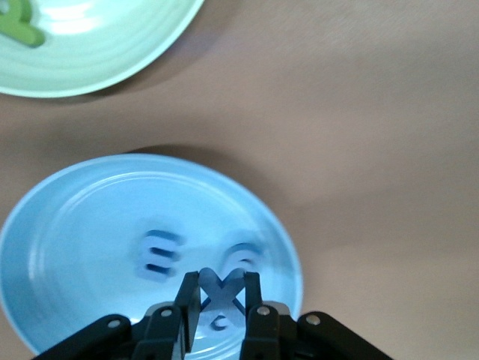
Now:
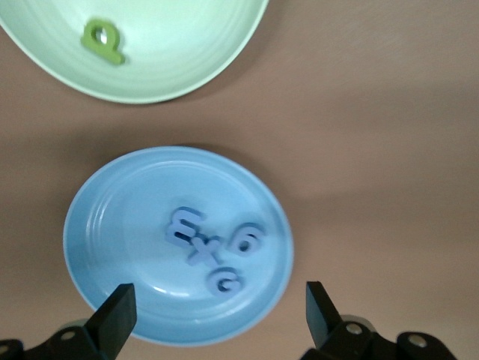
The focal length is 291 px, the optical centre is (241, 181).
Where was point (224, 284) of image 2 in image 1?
[219, 321]
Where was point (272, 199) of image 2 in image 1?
[269, 212]
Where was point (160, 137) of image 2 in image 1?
[112, 142]
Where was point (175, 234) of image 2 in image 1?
[147, 267]
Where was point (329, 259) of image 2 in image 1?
[351, 279]
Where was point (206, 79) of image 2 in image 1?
[152, 53]
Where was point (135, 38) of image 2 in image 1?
[54, 6]
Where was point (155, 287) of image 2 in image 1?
hidden
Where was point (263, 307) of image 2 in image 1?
hidden
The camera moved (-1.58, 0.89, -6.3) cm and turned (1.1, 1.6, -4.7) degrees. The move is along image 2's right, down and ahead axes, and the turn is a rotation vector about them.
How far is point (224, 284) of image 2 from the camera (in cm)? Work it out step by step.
Match in image 1: (219, 321)
Lens distortion: small
Corrected for the turn = (219, 321) rotated by (-1.1, -1.6, 4.7) degrees = (199, 326)
Shift in y = 326 - 284 = 42 px
Pixels from centre = 326 - 181 = 145 px
Depth = (focal length × move down - pixels from centre × move ahead) / shift = (291 × 0.89 - 145 × (-6.3)) / 42 = (258.99 - (-913.5)) / 42 = 1172.49 / 42 = 27.9 cm
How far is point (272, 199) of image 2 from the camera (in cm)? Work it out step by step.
Match in image 1: (269, 212)
Lens distortion: small
Corrected for the turn = (269, 212) rotated by (-1.1, -1.6, 4.7) degrees = (258, 219)
Shift in y = 219 - 199 = 20 px
Pixels from centre = 219 - 181 = 38 px
Depth = (focal length × move down - pixels from centre × move ahead) / shift = (291 × 0.89 - 38 × (-6.3)) / 20 = (258.99 - (-239.4)) / 20 = 498.39 / 20 = 24.9 cm
